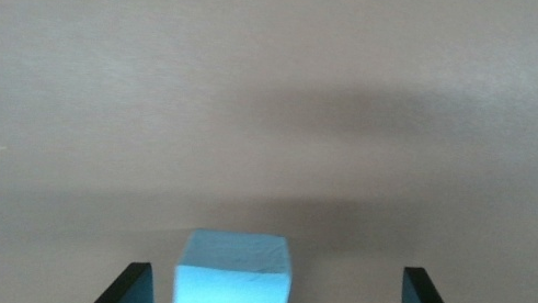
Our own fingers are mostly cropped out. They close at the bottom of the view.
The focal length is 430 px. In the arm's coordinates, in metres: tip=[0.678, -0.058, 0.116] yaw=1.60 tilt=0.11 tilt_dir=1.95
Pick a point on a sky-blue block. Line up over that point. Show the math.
Sky-blue block: at (231, 275)
Where the gripper would land: (271, 219)
Error right in the picture ≈ -0.021 m
Error up in the picture ≈ -0.012 m
Picture right, in the arm's axes = (cos(yaw), sin(yaw)) = (cos(1.60), sin(1.60)) = (-0.029, 1.000)
Picture up, in the arm's axes = (-sin(yaw), cos(yaw)) = (-1.000, -0.029)
Move = error right · picture right + error up · picture up = -0.021 · (-0.029, 1.000) + (-0.012) · (-1.000, -0.029) = (0.013, -0.021) m
New position = tip + move = (0.678, -0.058) + (0.013, -0.021) = (0.691, -0.079) m
Distance to move = √(0.013² + (-0.021)²) = 0.025 m
Already lined up (within 0.02 m)? 0.025 ≥ 0.02, so no
